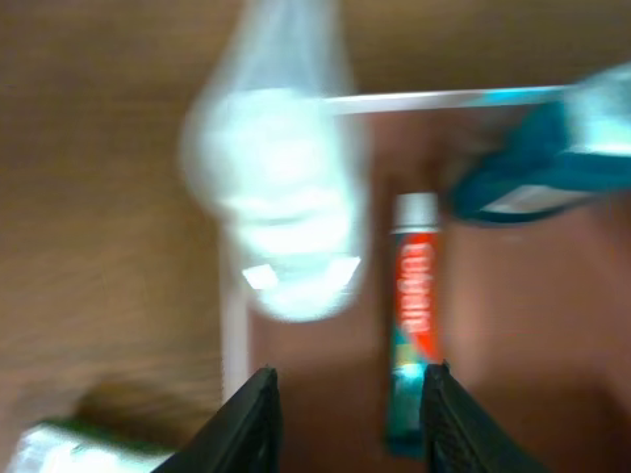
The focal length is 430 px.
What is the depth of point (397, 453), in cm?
23.8
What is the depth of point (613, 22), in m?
0.287
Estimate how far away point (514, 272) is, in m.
0.257
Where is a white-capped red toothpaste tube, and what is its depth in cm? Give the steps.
Location: (416, 350)
Edges: (391, 324), (436, 325)
Apparent span = sqrt((436 - 391)^2 + (325 - 324)^2) = 45 px
Actual span ≈ 2.6 cm
Depth = focal length * actual span / apparent span = 430 * 2.6 / 45 = 24.8 cm
